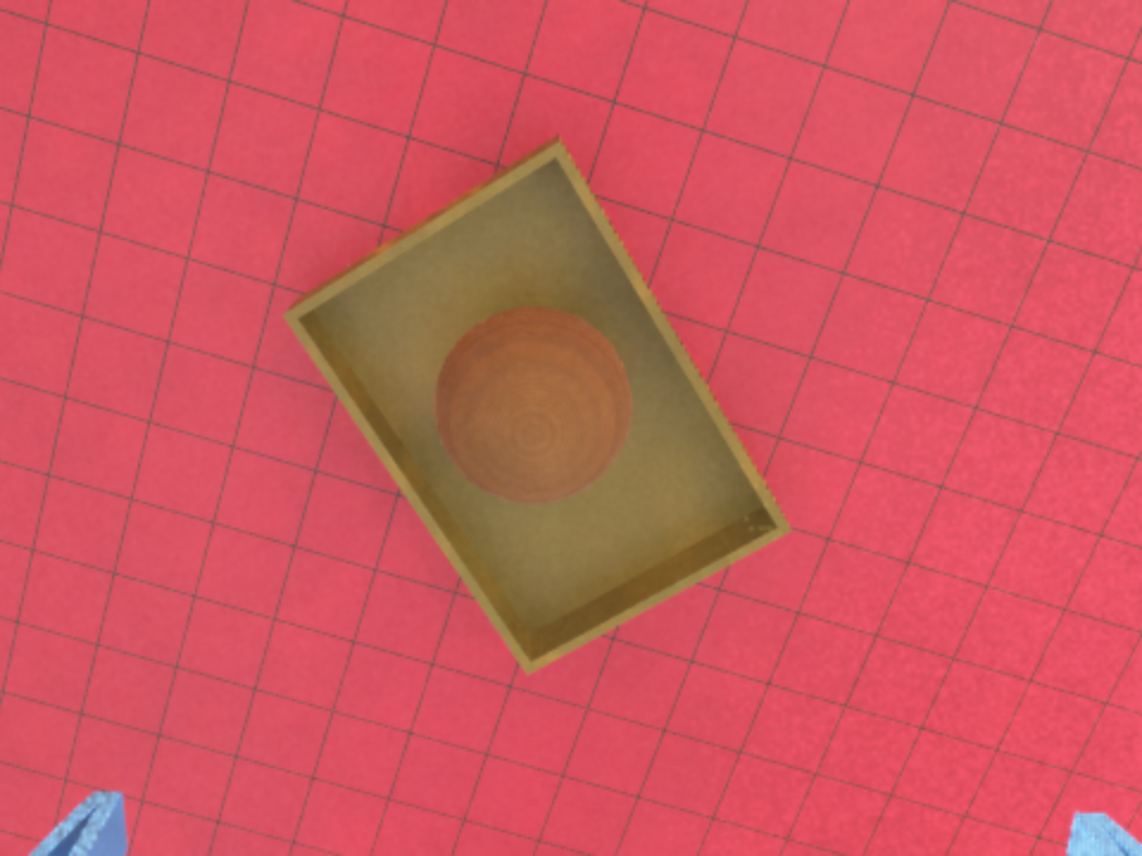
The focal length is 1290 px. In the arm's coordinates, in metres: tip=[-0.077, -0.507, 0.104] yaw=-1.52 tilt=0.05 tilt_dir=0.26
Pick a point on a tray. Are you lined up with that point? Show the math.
Tray: pixel (662, 469)
Going straight down, the gripper lands at: (565, 452)
Offset right in the picture: about 0.024 m
Offset up in the picture: about -0.017 m
Picture right, in the arm's axes = (cos(yaw), sin(yaw)) = (cos(-1.52), sin(-1.52)) = (0.051, -0.999)
Picture up, in the arm's axes = (-sin(yaw), cos(yaw)) = (0.999, 0.051)
Move = offset right * picture right + offset up * picture up = 0.024 * (0.051, -0.999) + (-0.017) * (0.999, 0.051) = (-0.016, -0.025) m
Target = tip + move = (-0.077, -0.507) + (-0.016, -0.025) = (-0.093, -0.532) m
Distance to move = sqrt((-0.016)^2 + (-0.025)^2) = 0.030 m
Lined up (within 0.02 m)? 0.030 >= 0.02, so no
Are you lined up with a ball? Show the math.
Ball: pixel (534, 405)
Going straight down, the gripper lands at: (565, 452)
Offset right in the picture: about -0.006 m
Offset up in the picture: about 0.010 m
Picture right, in the arm's axes = (cos(yaw), sin(yaw)) = (cos(-1.52), sin(-1.52)) = (0.051, -0.999)
Picture up, in the arm's axes = (-sin(yaw), cos(yaw)) = (0.999, 0.051)
Move = offset right * picture right + offset up * picture up = -0.006 * (0.051, -0.999) + 0.010 * (0.999, 0.051) = (0.010, 0.007) m
Target = tip + move = (-0.077, -0.507) + (0.010, 0.007) = (-0.067, -0.500) m
Distance to move = sqrt(0.010^2 + 0.007^2) = 0.012 m
Lined up (within 0.02 m)? 0.012 < 0.02, so yes
